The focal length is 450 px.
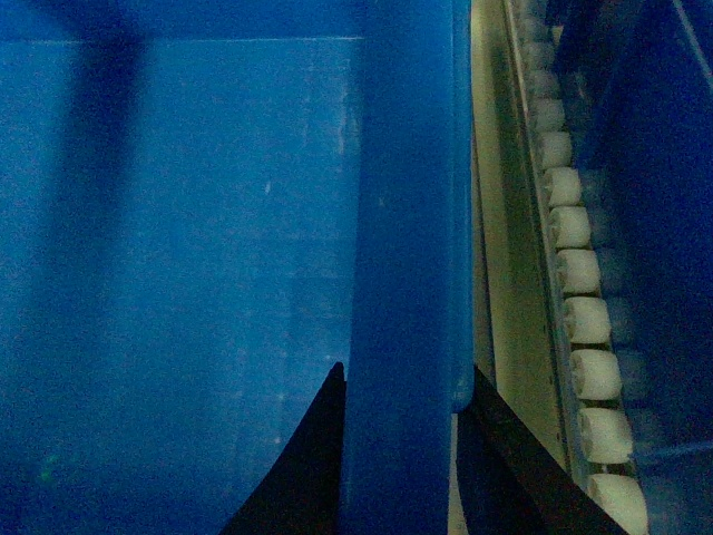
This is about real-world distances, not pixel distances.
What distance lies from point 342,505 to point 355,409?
1.5 centimetres

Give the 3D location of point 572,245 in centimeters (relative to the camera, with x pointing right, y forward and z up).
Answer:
(14.5, 31.1, 2.2)

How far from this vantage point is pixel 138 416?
215 millimetres

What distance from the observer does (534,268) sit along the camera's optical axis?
1.059 feet

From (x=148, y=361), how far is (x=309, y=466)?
7.31 inches

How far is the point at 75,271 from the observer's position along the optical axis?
0.24 meters

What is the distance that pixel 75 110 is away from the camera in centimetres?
26.3

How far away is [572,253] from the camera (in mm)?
307

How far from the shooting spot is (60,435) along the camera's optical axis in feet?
0.70

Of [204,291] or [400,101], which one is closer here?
[400,101]

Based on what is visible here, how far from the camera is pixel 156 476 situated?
8.12 inches

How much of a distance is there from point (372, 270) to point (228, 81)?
0.24 meters

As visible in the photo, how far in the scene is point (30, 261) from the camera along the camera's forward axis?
0.24 m

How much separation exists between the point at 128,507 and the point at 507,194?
0.31 m

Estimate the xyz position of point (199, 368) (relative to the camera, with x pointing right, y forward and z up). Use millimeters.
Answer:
(-81, 219, -45)

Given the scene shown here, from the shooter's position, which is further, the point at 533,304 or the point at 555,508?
the point at 533,304

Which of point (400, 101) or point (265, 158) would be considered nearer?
point (400, 101)

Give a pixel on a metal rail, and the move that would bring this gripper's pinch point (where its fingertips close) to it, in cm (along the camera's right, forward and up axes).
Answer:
(500, 223), offset (9.2, 23.0, 6.2)

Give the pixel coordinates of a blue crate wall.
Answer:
(668, 223)
